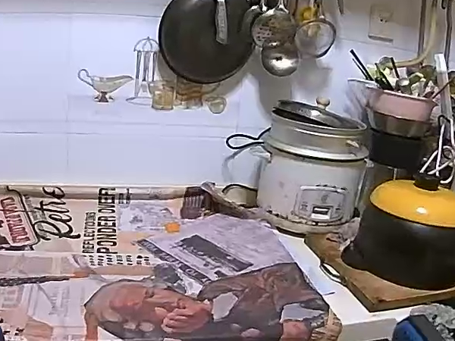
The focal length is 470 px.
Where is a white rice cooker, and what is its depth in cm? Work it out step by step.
Location: (312, 173)
Endpoints: (307, 232), (319, 100)
Apparent size = √((319 - 307)² + (232 - 100)²) = 133 px
Actual size ≈ 29.5 cm
Distance = focal length × actual size / apparent size = 470 × 29.5 / 133 = 104.2 cm
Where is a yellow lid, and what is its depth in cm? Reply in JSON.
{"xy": [431, 207], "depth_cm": 80.5}
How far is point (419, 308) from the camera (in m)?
0.752
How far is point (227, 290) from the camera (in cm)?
80.8
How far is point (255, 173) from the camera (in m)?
1.235
